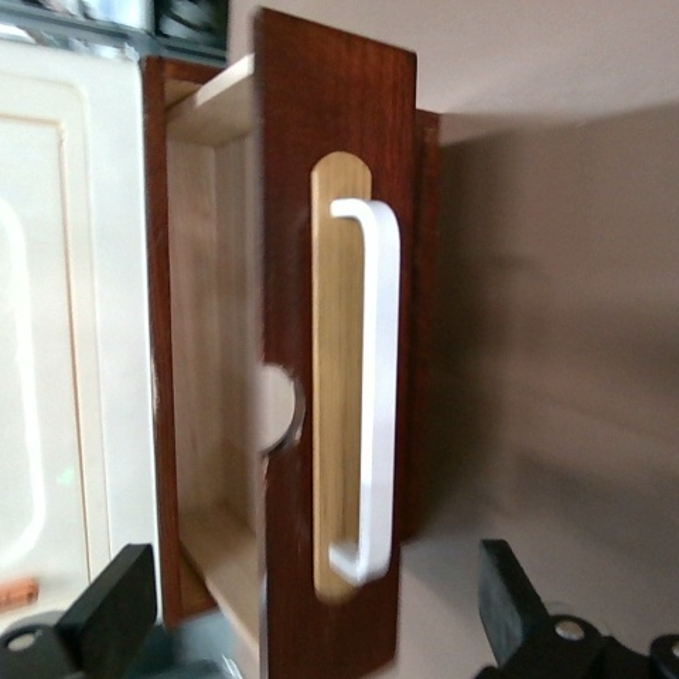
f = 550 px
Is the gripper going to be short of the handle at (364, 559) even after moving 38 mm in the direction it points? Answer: yes
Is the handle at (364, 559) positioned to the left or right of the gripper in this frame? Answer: right
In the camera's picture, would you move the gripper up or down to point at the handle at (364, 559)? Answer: down
